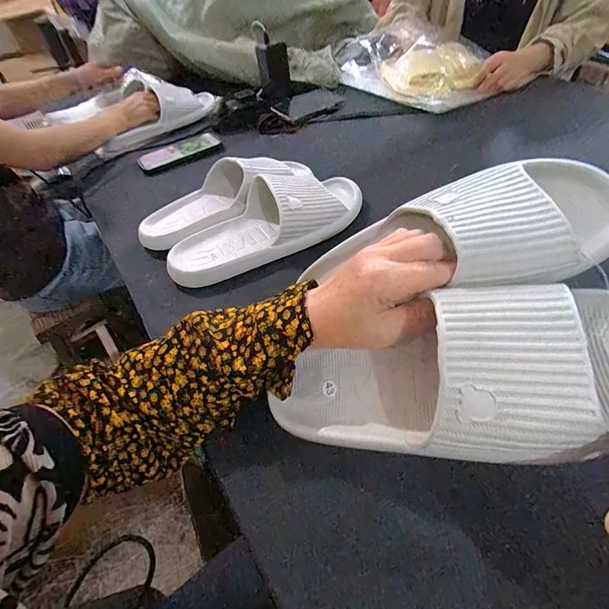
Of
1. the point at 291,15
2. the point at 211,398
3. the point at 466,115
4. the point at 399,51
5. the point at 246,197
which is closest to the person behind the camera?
the point at 211,398

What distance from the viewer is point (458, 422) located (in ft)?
0.695

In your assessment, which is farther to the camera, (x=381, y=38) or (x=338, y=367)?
(x=381, y=38)

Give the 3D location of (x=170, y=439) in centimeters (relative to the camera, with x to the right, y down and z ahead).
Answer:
(-11.8, 11.9, 31.7)

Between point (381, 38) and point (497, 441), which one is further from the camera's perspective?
point (381, 38)

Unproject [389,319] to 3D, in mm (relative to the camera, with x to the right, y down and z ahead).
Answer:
(59, 10, 249)

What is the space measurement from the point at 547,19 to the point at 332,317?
3.823 feet

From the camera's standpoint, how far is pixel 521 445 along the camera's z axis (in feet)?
0.697

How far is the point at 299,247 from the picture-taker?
1.568 feet

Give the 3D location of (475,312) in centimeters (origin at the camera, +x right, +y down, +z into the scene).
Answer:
(10.5, 0.5, 22.0)

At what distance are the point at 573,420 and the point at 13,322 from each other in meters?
1.818

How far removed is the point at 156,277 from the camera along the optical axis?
0.957 meters

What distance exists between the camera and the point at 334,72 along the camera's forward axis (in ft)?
3.149

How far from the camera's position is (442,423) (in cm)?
21.5

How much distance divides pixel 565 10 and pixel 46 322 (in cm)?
153.3

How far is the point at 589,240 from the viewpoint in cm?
24.6

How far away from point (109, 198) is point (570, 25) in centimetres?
113.8

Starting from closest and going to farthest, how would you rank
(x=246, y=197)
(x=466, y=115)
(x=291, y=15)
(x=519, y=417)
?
(x=519, y=417)
(x=246, y=197)
(x=466, y=115)
(x=291, y=15)

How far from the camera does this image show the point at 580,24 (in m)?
0.819

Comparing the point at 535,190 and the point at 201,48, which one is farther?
the point at 201,48

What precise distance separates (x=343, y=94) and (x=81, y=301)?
83.2 cm

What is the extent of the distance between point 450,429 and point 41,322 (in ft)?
3.358

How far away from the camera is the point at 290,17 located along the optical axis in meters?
1.170
